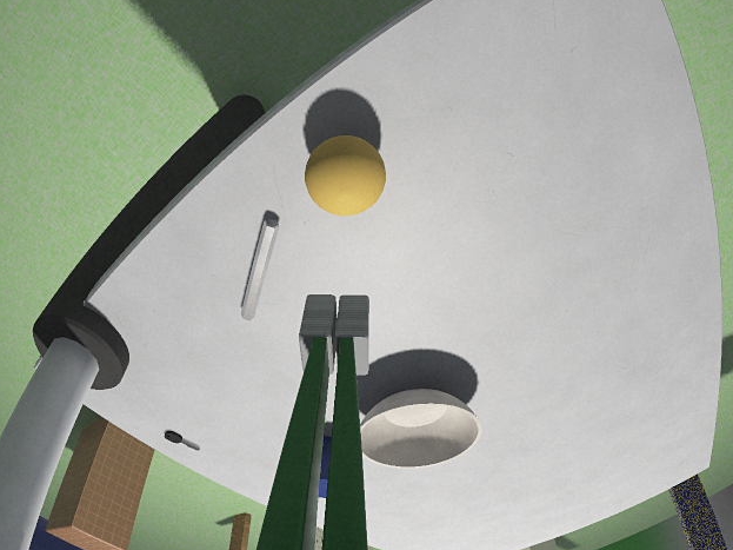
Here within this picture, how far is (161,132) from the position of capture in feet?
2.681

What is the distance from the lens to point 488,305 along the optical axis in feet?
0.932

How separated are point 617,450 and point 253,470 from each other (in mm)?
447

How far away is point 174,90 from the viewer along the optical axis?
0.763 m

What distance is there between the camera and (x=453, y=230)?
0.247m

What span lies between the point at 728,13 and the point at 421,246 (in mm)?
1087

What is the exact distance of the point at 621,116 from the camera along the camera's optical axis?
200 millimetres

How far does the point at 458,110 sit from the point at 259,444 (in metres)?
0.354

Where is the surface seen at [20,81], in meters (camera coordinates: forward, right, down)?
(0.696, -0.822, -0.461)

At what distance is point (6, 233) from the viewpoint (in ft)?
3.103

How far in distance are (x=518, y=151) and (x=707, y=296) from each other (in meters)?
0.242

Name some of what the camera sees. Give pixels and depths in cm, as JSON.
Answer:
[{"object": "ball", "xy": [345, 176], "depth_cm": 18.5}, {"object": "key", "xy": [179, 439], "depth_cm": 38.8}, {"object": "bowl", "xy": [418, 429], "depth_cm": 36.7}]

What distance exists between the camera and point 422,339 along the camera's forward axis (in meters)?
0.303

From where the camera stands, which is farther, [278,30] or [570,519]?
[278,30]

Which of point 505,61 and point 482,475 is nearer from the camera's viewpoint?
point 505,61

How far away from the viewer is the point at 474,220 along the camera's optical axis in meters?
0.243

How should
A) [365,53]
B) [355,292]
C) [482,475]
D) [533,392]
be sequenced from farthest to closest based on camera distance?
[482,475] > [533,392] > [355,292] > [365,53]

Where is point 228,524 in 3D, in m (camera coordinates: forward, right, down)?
(2.231, -0.859, 1.554)
